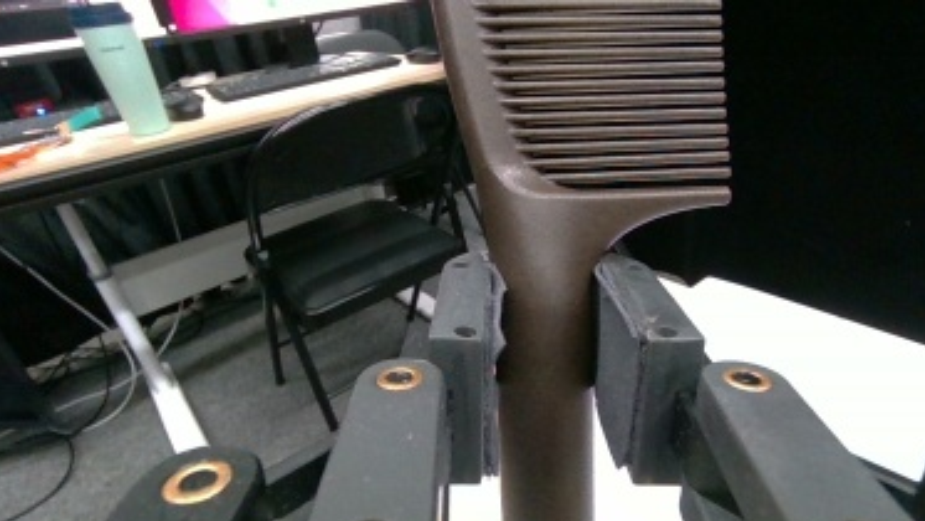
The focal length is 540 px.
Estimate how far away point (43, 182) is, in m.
0.736
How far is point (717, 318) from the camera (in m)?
0.486
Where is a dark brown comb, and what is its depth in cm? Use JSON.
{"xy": [564, 249], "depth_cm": 9.8}
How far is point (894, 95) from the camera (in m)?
0.857
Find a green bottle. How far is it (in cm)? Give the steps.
Location: (115, 80)
Edges: (99, 78), (145, 54)
Span in the image = √((145 - 99)² + (78 - 54)²) = 52 px
Real span ≈ 8.2 cm
Distance from the camera = focal length × real span / span in the image = 540 × 8.2 / 52 = 85.2 cm
